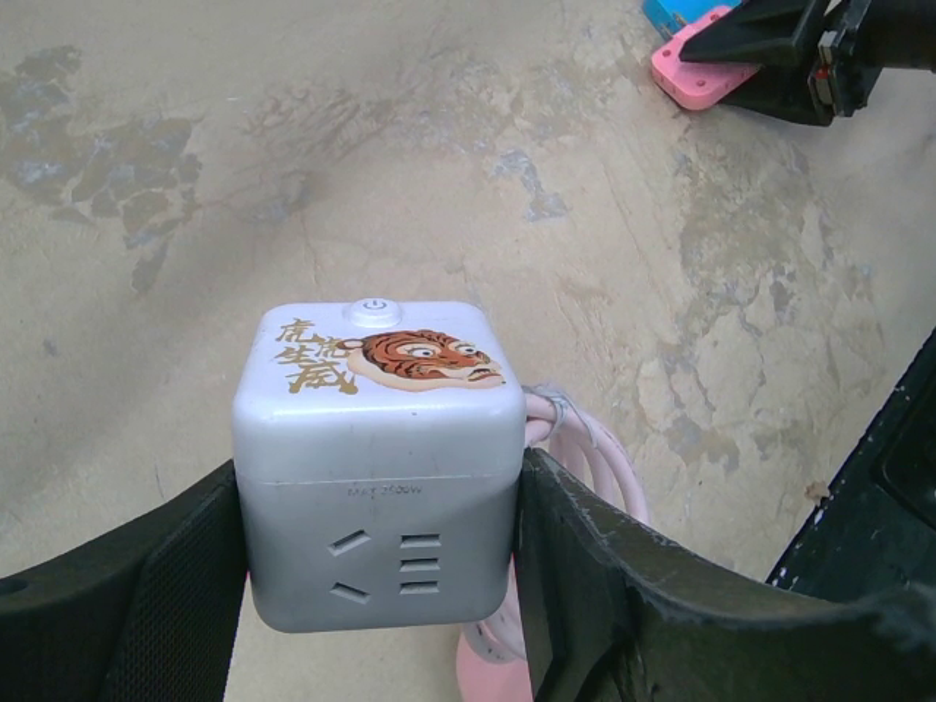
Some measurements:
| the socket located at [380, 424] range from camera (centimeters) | 11.3 |
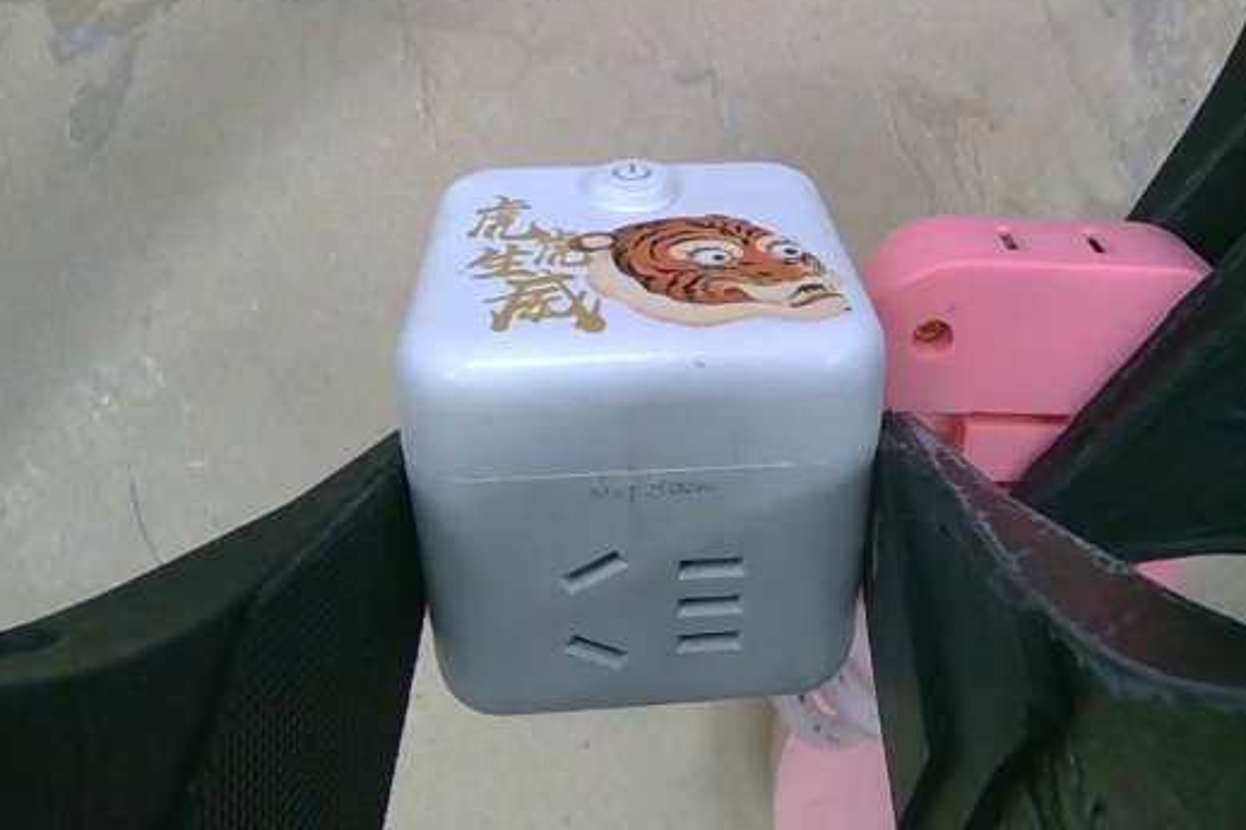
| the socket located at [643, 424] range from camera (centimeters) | 11.4 |
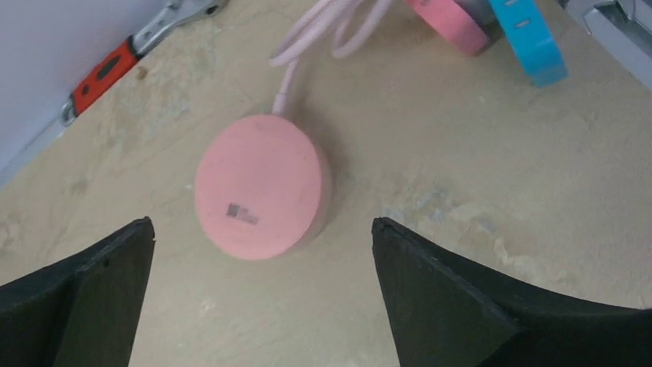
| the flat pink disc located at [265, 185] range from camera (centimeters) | 29.7 |
